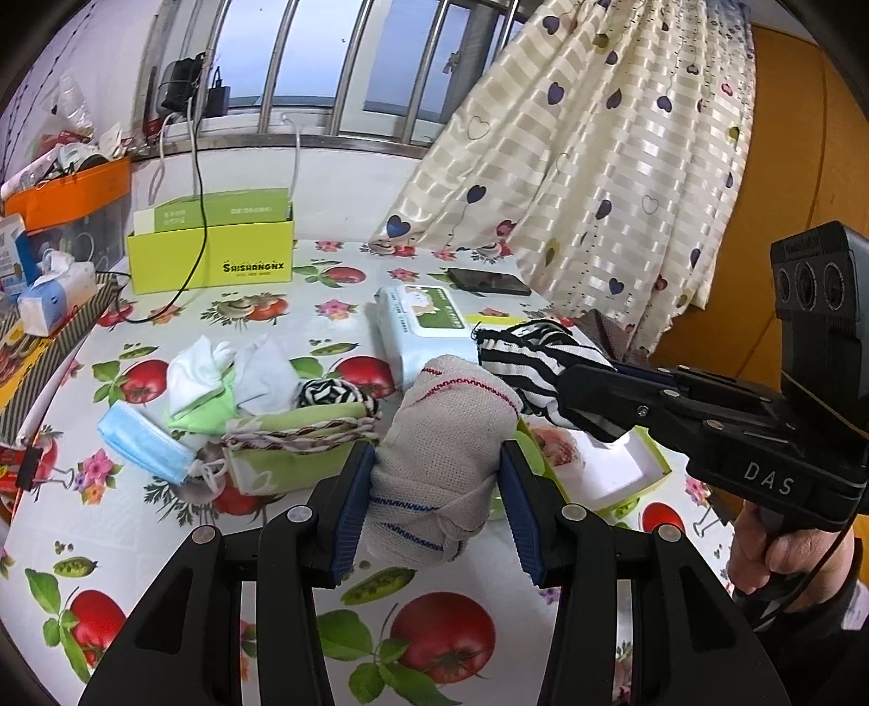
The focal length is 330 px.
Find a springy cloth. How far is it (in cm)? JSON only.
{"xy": [433, 476], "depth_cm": 10.0}
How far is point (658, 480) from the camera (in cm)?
28.2
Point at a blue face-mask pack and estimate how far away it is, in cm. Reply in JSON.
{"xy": [158, 456], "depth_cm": 17.4}
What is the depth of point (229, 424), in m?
0.201
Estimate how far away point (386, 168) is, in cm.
56.3
